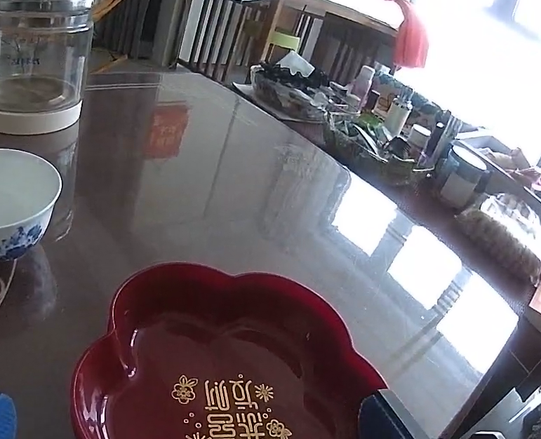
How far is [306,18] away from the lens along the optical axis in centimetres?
287.5

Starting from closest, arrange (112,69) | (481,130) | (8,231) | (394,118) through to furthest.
(8,231) < (394,118) < (481,130) < (112,69)

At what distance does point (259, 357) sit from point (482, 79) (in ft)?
10.451

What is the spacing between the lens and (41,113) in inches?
17.43

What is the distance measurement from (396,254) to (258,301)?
0.261 metres

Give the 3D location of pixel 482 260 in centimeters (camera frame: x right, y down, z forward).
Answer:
(39.8, 6.3, 73.3)

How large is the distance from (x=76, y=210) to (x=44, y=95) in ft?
0.620

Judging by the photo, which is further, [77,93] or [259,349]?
[77,93]

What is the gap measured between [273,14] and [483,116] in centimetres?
181.2

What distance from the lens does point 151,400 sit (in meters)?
0.215

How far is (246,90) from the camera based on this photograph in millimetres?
1033

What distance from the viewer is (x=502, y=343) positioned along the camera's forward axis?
1.402 ft

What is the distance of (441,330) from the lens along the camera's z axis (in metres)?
0.404

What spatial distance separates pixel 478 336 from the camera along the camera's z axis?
1.377 feet

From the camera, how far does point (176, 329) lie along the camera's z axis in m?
0.261

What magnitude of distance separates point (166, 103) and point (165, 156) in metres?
0.182

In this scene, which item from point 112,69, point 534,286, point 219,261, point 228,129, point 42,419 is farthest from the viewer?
point 112,69

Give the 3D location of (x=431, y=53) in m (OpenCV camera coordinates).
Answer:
(1.275, -1.282, 3.008)

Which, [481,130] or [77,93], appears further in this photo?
[481,130]

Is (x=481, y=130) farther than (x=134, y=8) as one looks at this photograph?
No

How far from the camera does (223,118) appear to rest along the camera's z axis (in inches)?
25.91

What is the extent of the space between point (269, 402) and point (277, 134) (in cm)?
49.7

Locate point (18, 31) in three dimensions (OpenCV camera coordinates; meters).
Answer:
(-0.259, -0.216, 0.381)
